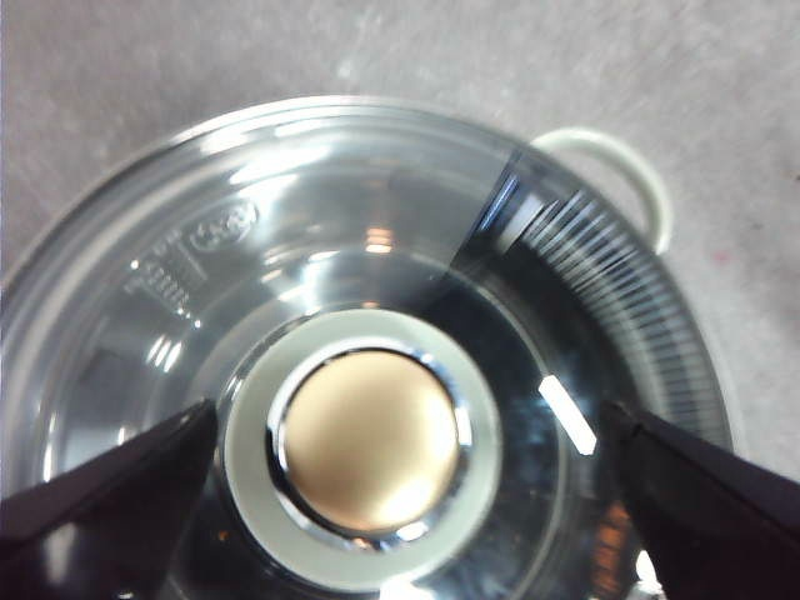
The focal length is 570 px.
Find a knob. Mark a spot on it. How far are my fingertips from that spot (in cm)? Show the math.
Where the fingertips would meet: pixel (409, 415), depth ≈ 13.3 cm
Knob: pixel (363, 444), depth ≈ 12.9 cm
Ahead = object depth − fingertip depth = 12.9 − 13.3 = -0.4 cm
Right of the fingertips ≈ -1.0 cm
Down from the fingertips ≈ 0.6 cm
Total distance = √(ahead² + right² + down²) = √((-0.4)² + (-1.0)² + 0.6²) = 1.2 cm
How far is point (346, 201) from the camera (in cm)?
22.4
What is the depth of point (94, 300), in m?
0.190
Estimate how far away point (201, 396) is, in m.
0.228
